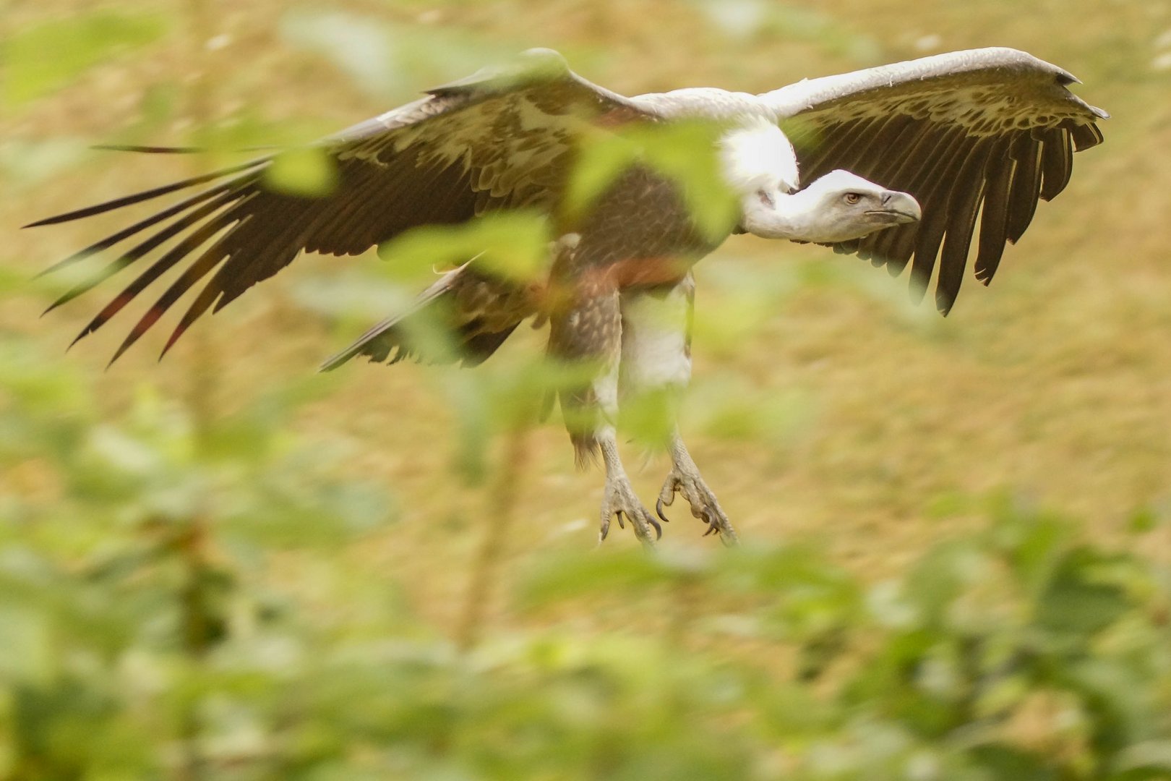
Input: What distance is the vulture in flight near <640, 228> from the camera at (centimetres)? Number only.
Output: 411.0
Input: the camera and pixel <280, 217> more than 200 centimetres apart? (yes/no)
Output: Yes.
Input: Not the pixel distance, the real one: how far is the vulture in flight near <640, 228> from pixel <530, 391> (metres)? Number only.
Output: 2.010
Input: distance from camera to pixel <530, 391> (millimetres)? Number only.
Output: 2126
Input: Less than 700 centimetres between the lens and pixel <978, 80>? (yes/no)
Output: Yes.
